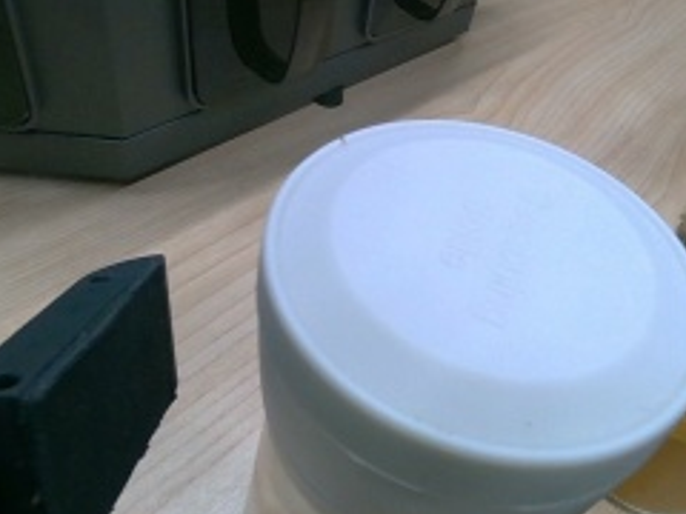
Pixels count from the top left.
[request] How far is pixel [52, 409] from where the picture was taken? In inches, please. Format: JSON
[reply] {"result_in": 2.6}
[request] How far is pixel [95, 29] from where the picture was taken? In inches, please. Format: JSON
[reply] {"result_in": 9.2}
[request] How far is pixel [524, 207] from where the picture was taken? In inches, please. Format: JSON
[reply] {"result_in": 3.6}
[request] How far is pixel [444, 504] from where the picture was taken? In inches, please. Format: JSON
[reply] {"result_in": 2.9}
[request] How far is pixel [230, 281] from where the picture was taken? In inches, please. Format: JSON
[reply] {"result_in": 10.5}
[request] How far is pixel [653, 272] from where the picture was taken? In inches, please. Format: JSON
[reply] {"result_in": 3.4}
